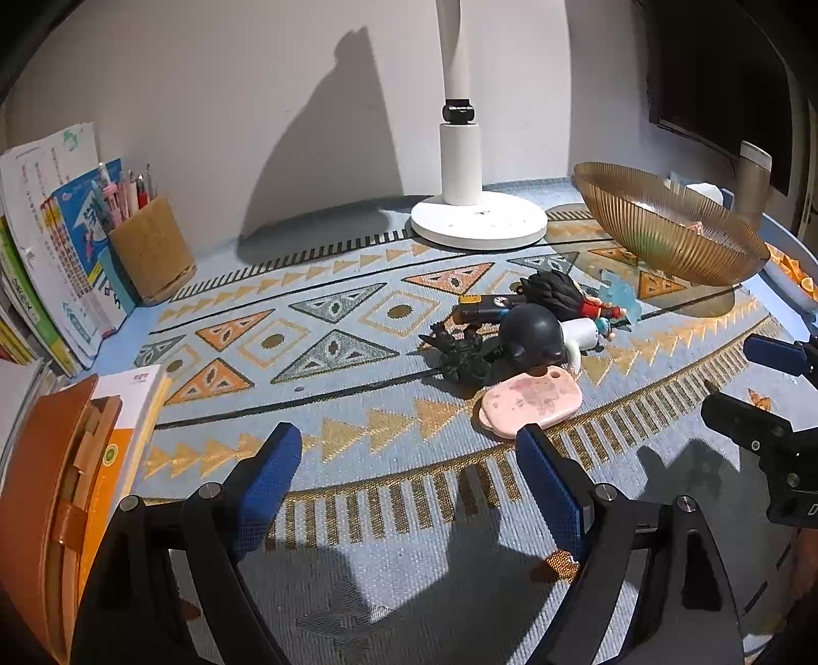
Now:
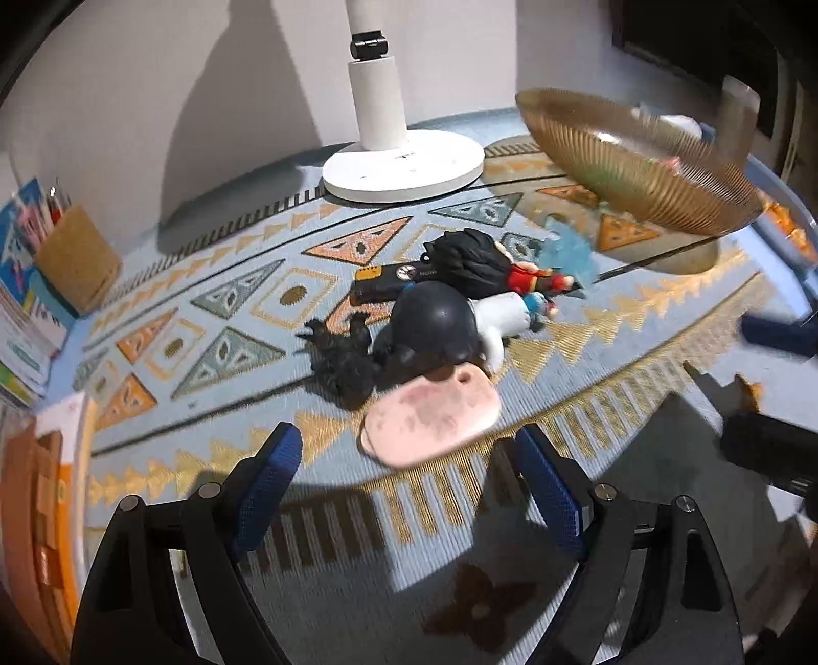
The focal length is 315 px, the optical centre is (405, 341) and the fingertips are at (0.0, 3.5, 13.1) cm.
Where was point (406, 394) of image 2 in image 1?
[514, 384]
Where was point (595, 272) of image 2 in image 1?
[638, 313]
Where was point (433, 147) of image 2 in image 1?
[506, 207]
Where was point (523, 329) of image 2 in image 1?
[592, 347]
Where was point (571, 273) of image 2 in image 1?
[621, 311]
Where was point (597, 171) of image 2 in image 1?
[637, 234]
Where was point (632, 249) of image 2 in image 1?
[664, 298]
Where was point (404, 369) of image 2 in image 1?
[511, 366]
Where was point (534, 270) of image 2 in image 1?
[599, 303]
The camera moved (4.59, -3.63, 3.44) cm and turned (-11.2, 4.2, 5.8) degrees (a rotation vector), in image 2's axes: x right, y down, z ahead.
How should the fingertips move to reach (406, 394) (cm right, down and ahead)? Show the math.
Match in image 1: (514, 384)
Lens distortion: too large to triangulate
Estimated depth ≈ 12.8 cm
Right of the camera = (x − centre x) × depth ÷ focal length = (406 − 405) × 12.8 ÷ 315 = 0.0 cm
Down from the camera = (y − centre y) × depth ÷ focal length = (394 − 341) × 12.8 ÷ 315 = 2.2 cm
From the fingertips = (right, down, depth) − fingertips = (0.0, 2.2, 12.8) − (0.0, 3.5, 13.1) = (0.0, -1.3, -0.3) cm
Between the fingers? maybe
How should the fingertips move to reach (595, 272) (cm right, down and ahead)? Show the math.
Match in image 1: (638, 313)
Lens distortion: too large to triangulate
Estimated depth ≈ 15.9 cm
Right of the camera ≈ 11.3 cm
Down from the camera ≈ -4.1 cm
From the fingertips = (right, down, depth) − fingertips = (11.3, -4.1, 15.9) − (0.0, 3.5, 13.1) = (11.3, -7.6, 2.8) cm
Between the fingers? no
